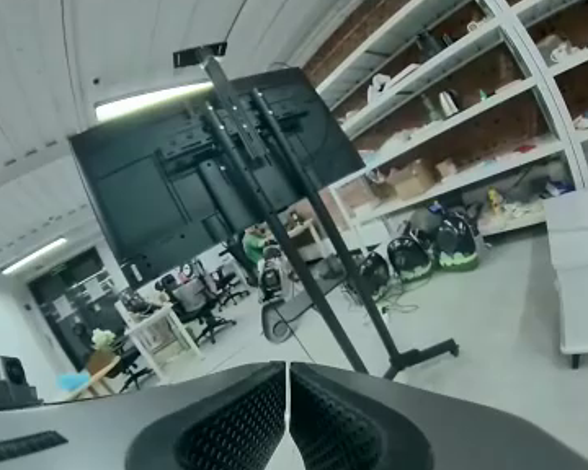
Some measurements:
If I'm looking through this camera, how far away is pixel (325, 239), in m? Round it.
Estimated at 3.95 m.
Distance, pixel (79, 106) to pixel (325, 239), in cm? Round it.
360 cm or so.
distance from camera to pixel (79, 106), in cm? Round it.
185 cm or so.
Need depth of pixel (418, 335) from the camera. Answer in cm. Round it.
Roughly 133 cm.
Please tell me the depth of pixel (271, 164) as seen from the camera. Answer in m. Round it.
I'd estimate 1.04 m.
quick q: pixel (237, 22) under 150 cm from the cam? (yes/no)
No
